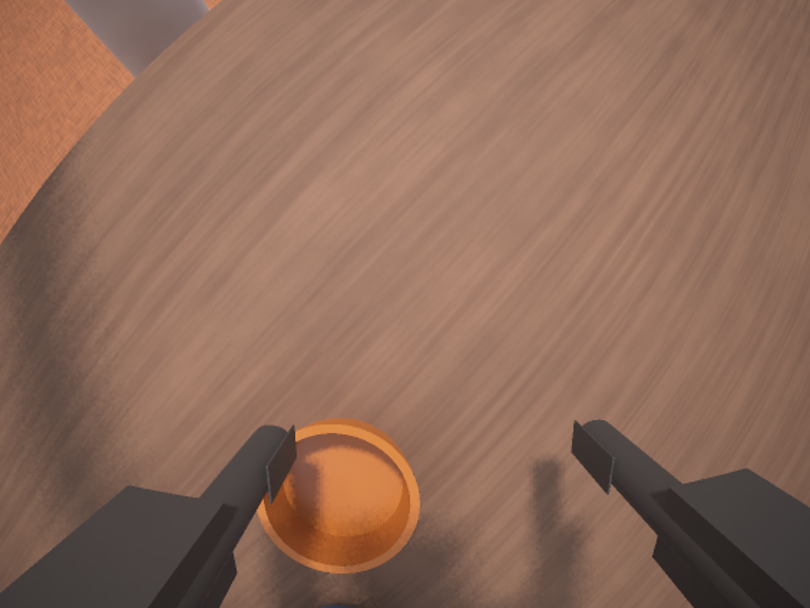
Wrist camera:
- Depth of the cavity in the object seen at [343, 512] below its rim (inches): 0.9
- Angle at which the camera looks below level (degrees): 86
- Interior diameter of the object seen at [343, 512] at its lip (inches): 2.1
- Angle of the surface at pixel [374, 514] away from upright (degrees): 90
